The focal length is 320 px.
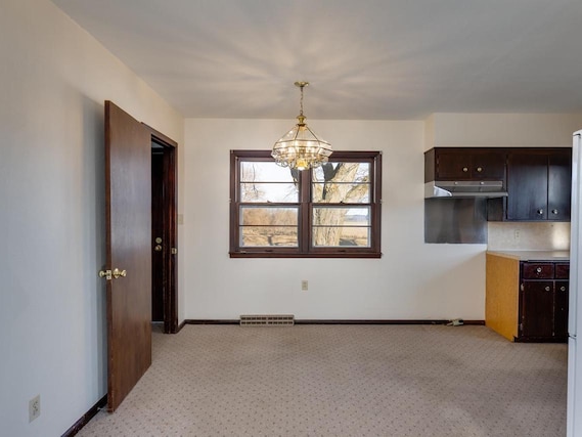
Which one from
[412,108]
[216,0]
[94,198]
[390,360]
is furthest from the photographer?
[412,108]

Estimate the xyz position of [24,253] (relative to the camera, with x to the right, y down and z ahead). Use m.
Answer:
(-1.36, 0.18, 1.66)

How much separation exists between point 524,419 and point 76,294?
10.0ft

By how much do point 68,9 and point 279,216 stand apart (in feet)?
8.95

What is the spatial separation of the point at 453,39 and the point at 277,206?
253cm

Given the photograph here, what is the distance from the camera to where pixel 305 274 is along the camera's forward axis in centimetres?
399

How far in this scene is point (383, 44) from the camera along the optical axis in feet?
7.11

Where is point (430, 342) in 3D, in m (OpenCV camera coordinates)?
(1.50, 1.33, 3.40)

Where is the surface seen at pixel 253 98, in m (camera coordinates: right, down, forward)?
(-0.38, -1.21, 3.25)

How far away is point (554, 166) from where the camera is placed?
11.9 ft

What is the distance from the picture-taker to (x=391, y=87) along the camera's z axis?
2.91m

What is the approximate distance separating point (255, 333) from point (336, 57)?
9.65 ft

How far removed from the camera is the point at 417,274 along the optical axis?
3.96m

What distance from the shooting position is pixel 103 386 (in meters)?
2.34

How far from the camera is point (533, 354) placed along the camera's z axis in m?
3.08

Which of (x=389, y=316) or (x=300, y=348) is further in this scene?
(x=389, y=316)

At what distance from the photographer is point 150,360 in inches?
114

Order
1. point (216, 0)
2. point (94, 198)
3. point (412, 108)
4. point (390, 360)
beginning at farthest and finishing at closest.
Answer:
point (412, 108) > point (390, 360) > point (94, 198) > point (216, 0)

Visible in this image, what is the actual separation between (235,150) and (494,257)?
339cm

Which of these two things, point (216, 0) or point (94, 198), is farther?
point (94, 198)

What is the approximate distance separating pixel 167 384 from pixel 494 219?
386 centimetres

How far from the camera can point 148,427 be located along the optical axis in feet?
6.82
